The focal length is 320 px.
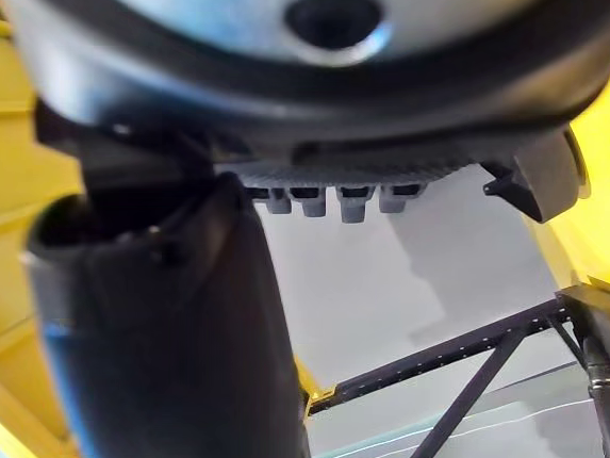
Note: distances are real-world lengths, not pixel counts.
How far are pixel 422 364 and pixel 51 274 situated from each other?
776mm

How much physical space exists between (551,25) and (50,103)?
84 millimetres

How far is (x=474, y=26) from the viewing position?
0.049 metres

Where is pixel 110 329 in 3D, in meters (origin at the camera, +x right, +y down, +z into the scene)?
(-0.028, 0.015, 0.046)

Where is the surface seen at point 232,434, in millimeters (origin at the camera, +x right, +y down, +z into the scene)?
(-14, 39, 60)

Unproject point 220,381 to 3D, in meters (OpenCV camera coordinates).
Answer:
(-0.015, 0.027, 0.056)

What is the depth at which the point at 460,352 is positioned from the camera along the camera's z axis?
684 mm

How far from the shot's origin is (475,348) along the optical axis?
67.8 cm

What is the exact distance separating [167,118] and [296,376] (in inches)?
2.72

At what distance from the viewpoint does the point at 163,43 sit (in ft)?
0.166

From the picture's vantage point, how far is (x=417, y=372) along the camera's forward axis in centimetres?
70.4

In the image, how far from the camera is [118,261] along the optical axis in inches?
1.67

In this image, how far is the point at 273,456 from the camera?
0.070 m

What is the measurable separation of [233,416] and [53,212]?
1.91 inches

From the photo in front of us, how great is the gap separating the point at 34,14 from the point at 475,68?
68 mm

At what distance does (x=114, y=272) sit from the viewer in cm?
4.3

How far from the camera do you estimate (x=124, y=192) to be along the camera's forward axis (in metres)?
0.056
